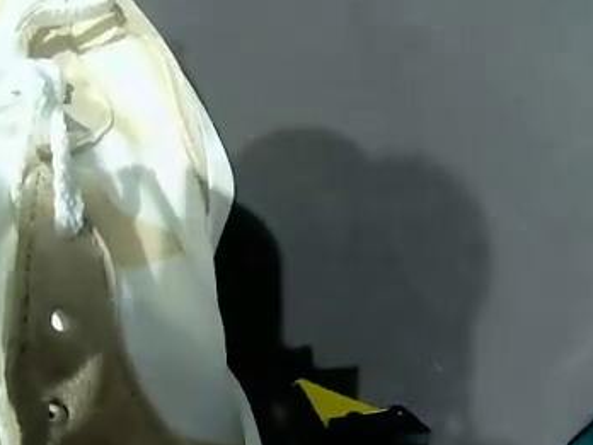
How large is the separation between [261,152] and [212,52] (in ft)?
0.19

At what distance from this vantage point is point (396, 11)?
17.8 cm

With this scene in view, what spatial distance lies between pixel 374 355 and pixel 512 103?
0.17 m

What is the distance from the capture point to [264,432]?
14.7cm

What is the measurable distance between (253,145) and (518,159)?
15.3 centimetres

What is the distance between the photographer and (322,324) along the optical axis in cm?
15.5

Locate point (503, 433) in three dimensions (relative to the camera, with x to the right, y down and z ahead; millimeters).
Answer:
(136, 121, 168)

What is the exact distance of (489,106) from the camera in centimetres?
18.2

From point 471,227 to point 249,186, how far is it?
0.372 ft

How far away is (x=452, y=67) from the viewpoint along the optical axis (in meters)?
0.18

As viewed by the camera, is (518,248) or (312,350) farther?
(518,248)

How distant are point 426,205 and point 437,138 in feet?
0.12

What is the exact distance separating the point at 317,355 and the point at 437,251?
0.07 m

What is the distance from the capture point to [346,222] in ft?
0.53

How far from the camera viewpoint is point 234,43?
16.1 cm

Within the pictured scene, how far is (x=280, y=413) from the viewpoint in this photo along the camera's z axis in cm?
14.8

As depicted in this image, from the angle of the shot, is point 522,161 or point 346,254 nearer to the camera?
point 346,254

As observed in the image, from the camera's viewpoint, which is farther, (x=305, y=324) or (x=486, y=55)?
(x=486, y=55)

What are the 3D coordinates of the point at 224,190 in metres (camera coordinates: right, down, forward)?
(-0.030, -0.014, 0.150)

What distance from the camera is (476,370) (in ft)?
0.55

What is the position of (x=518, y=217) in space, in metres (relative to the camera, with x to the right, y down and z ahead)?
(0.128, -0.006, 0.178)
